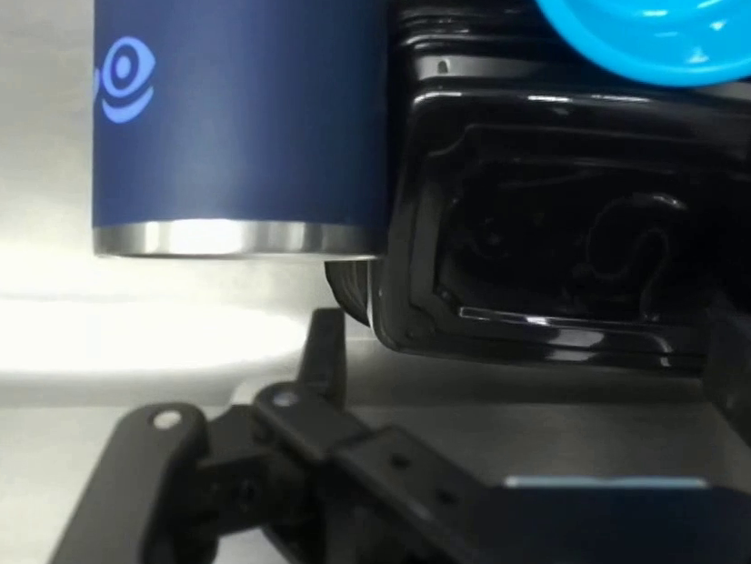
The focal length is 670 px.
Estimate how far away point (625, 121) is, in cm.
21.3
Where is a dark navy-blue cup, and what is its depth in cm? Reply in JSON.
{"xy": [238, 114], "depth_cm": 16.8}
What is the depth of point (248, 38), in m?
0.167
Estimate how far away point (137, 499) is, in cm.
8.9
